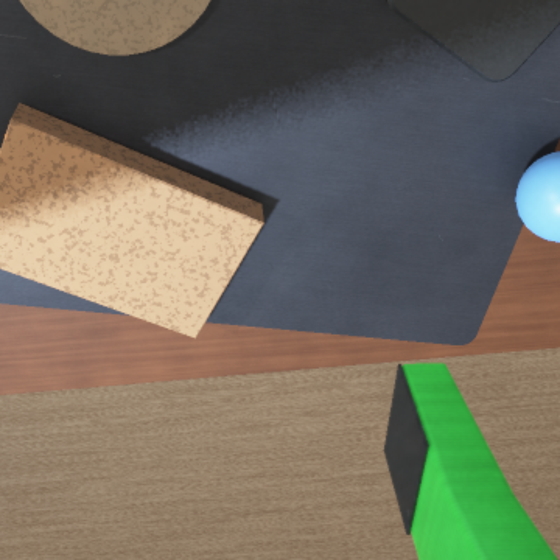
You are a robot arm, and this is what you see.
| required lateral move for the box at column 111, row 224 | left |
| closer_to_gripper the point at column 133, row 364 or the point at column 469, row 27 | the point at column 469, row 27 |
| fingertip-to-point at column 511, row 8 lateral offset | 13.8 centimeters to the right |
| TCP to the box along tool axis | 21.9 centimeters |
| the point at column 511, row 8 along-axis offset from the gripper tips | 22.9 centimeters |
